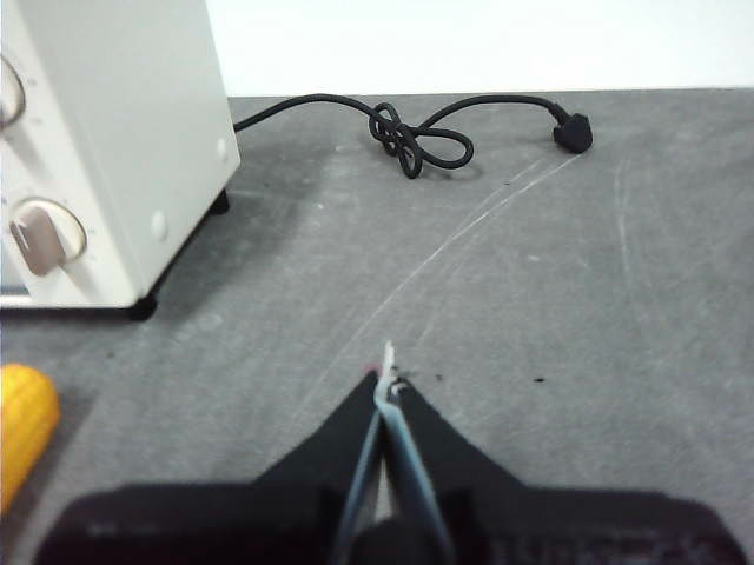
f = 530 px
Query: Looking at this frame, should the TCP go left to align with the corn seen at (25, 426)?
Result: yes
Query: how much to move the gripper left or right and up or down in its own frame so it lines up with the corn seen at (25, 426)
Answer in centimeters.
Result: left: 16.3; down: 7.6
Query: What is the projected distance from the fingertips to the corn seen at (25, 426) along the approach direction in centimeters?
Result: 8.6
